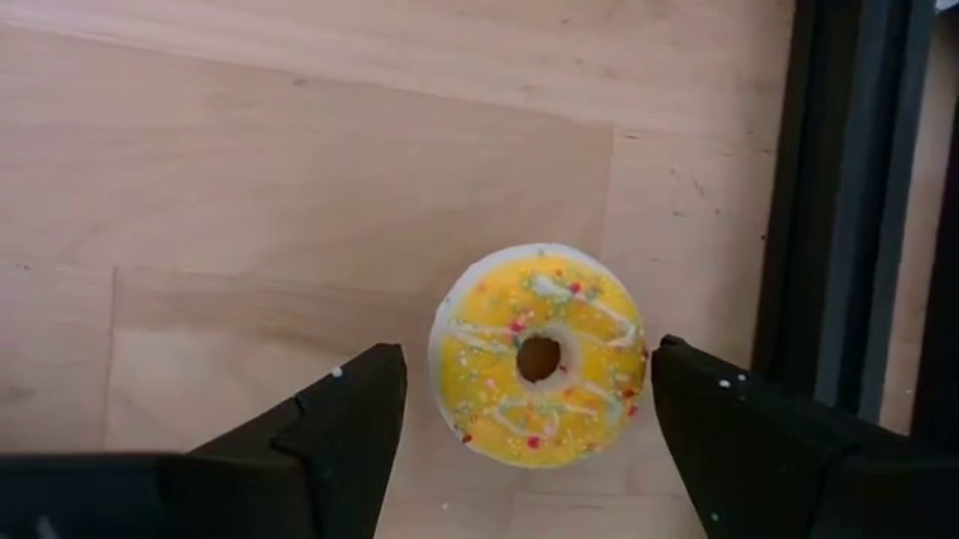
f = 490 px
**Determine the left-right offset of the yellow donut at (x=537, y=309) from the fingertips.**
Right 0.1 centimetres

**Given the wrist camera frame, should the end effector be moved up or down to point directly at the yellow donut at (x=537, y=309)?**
Up

